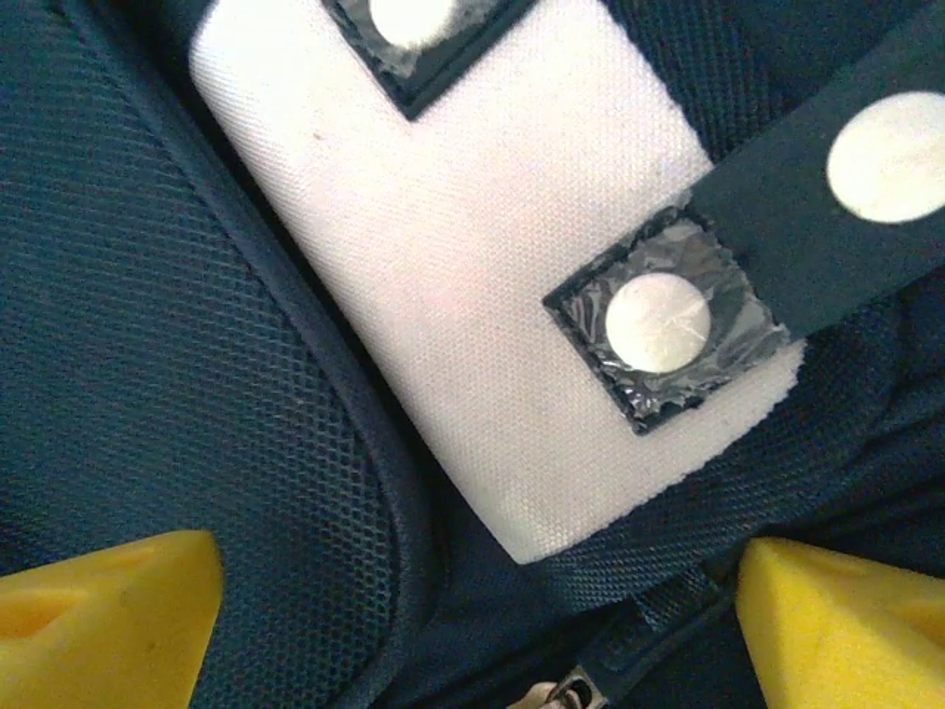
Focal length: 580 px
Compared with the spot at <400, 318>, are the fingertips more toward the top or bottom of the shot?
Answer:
bottom
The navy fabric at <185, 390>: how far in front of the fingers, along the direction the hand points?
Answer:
2.0 cm
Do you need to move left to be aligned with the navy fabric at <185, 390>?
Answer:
yes
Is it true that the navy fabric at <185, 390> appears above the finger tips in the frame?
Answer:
yes
